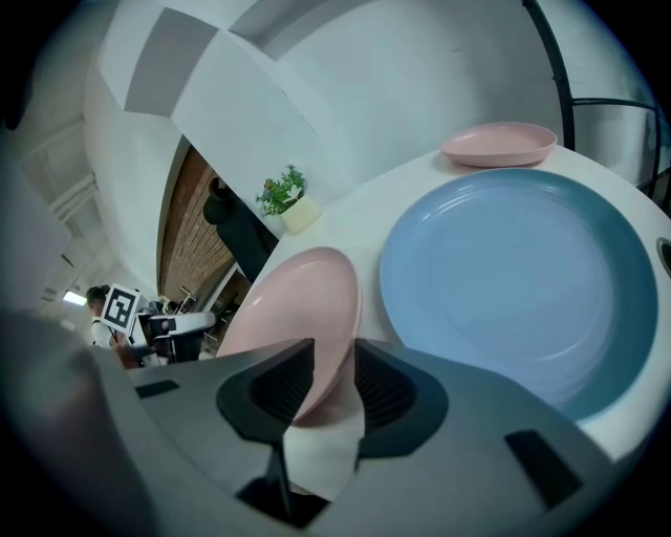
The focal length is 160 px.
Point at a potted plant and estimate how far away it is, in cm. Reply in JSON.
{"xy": [285, 200], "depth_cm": 43.2}
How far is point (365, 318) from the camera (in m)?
0.161
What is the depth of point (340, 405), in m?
0.111
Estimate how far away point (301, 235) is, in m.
0.457
